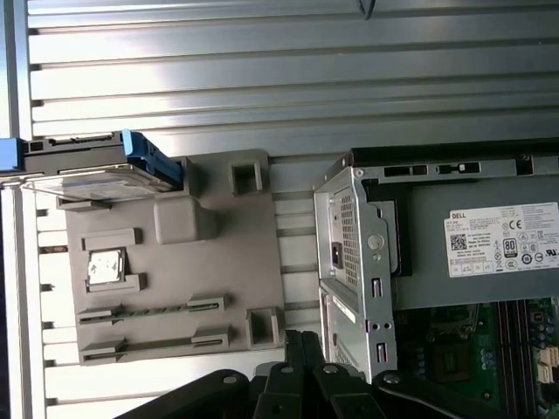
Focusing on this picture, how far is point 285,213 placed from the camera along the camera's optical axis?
376 mm

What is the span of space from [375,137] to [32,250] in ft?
1.279

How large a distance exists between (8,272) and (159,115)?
0.231 meters

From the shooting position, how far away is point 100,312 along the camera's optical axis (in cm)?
33.4

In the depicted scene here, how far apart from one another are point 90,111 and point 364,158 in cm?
31.5

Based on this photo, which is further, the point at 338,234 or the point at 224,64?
the point at 224,64

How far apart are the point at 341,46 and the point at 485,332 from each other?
0.346m

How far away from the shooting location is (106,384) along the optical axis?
1.187 ft

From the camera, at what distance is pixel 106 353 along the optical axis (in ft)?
1.101

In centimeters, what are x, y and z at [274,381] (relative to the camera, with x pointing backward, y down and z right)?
(-10.4, 5.1, -0.1)

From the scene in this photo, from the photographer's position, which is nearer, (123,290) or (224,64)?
(123,290)

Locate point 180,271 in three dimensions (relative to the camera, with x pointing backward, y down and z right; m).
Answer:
(-0.362, 0.060, -0.104)

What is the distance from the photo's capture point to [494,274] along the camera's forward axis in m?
0.220

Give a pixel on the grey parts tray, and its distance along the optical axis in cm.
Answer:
(217, 262), 36.4 cm

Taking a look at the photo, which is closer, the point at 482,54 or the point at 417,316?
the point at 417,316

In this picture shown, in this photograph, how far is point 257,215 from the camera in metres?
0.368

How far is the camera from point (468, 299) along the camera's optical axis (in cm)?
21.9

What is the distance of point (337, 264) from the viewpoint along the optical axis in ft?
1.078

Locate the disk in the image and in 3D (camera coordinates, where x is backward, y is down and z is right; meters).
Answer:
(87, 166), at (-0.217, -0.031, -0.122)
